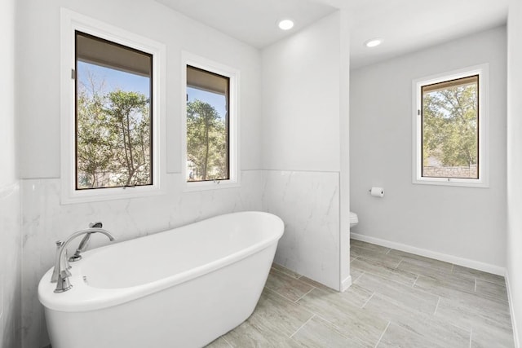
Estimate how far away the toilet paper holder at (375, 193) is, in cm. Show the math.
Edges: (369, 192), (384, 192)
Actual size ≈ 20.5 cm
Size in the image = 384 - 369 = 15 px
Focal length ≈ 230 px
Depth = focal length · actual size / size in the image = 230 · 20.5 / 15 = 314.3 cm
